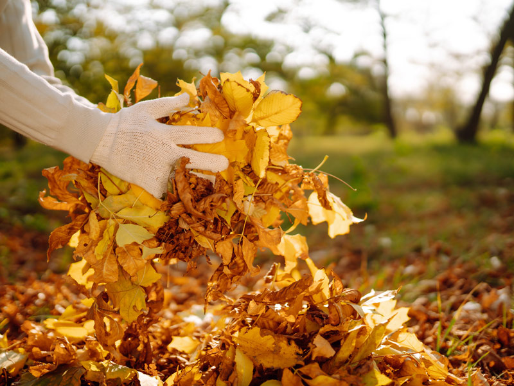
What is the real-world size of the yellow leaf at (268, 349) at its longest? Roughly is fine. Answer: 9 cm
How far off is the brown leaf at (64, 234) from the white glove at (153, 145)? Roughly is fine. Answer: 17 cm
